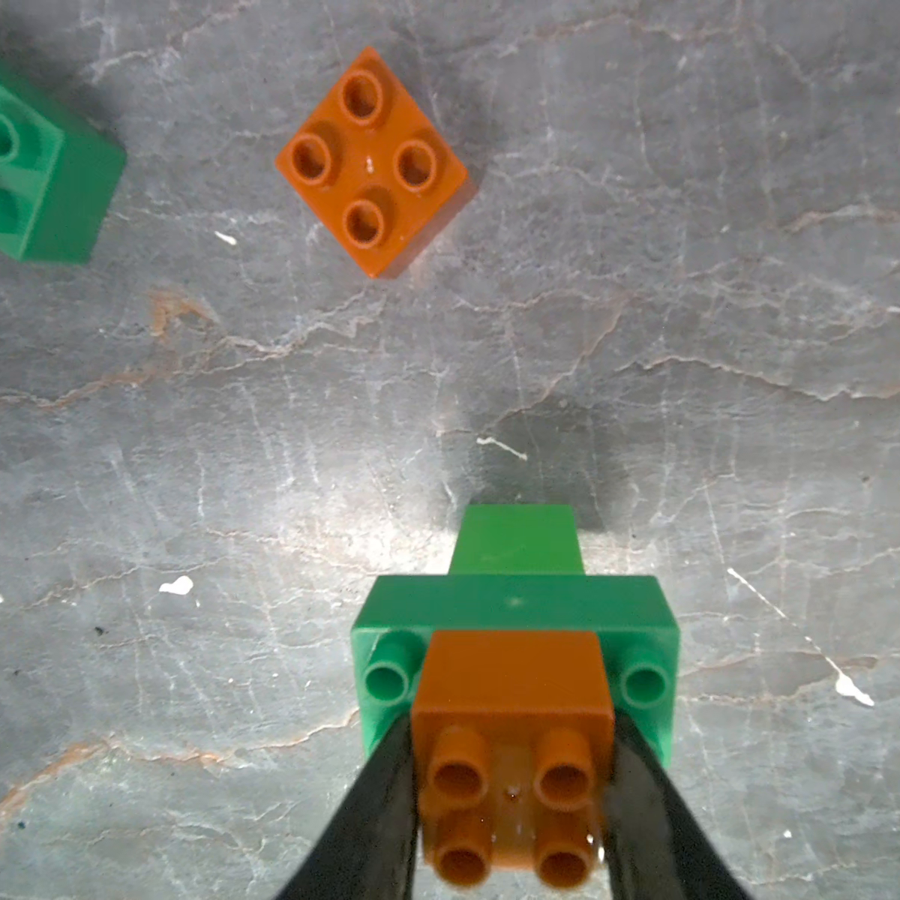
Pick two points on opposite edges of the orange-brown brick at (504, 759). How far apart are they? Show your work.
Actual size ~ 3.2 cm
Opposite edges: (415, 759), (612, 759)
Size in the image = 612 - 415 = 197 px
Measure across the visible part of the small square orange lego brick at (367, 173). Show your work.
Actual size ~ 3.2 cm
Opposite edges: (317, 215), (430, 122)
Size in the image = sqrt((430 - 317)**2 + (215 - 122)**2) = 146 px
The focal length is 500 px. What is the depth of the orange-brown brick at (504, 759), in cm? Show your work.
Depth = focal length * actual size / size in the image = 500 * 3.2 / 197 = 8.1 cm
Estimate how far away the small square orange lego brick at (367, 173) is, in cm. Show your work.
Depth = focal length * actual size / size in the image = 500 * 3.2 / 146 = 11.0 cm
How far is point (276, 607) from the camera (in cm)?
16.5
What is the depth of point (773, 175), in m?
0.12
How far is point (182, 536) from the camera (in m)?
0.16
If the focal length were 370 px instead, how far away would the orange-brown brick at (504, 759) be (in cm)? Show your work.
Depth = focal length * actual size / size in the image = 370 * 3.2 / 197 = 6.0 cm
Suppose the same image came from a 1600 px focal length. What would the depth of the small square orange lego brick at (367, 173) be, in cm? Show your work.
Depth = focal length * actual size / size in the image = 1600 * 3.2 / 146 = 35.1 cm
